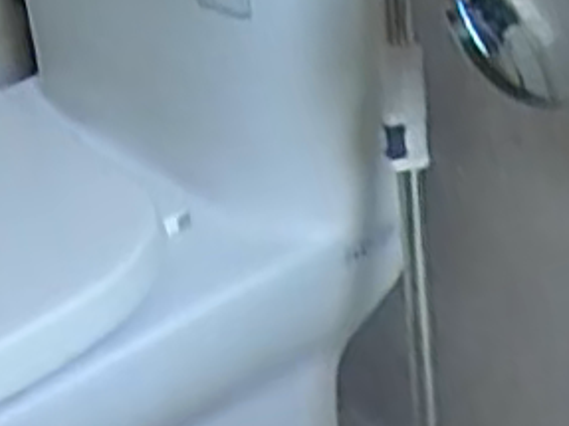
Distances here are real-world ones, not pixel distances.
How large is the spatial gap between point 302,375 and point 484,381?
0.202m

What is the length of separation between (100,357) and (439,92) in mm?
281

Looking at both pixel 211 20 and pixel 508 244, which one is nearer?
pixel 211 20

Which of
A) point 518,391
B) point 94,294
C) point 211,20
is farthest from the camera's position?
point 518,391

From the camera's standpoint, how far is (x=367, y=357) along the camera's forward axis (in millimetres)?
1052

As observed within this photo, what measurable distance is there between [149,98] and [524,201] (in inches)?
12.52

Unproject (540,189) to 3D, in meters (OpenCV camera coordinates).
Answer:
(0.183, -0.017, 0.857)

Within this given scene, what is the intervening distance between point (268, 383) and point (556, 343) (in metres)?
0.251

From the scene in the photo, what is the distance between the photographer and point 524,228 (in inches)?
35.29

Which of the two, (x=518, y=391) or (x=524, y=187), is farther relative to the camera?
(x=518, y=391)

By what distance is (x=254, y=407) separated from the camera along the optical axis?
2.924 ft

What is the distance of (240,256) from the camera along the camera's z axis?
0.802 meters

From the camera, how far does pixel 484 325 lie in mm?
1000

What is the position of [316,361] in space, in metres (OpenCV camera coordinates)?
(0.024, 0.114, 0.920)

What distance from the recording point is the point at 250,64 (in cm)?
87.1

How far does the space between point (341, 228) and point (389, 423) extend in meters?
0.346

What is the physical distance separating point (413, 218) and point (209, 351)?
6.56 inches

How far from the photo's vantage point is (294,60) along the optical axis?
2.941ft

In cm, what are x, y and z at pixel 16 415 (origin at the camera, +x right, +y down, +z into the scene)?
(-15.7, 11.9, 70.9)

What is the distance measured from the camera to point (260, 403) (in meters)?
0.896

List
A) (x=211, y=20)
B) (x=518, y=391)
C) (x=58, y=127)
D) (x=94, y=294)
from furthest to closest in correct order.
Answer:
(x=518, y=391)
(x=58, y=127)
(x=211, y=20)
(x=94, y=294)

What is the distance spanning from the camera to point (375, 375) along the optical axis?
107.4 cm
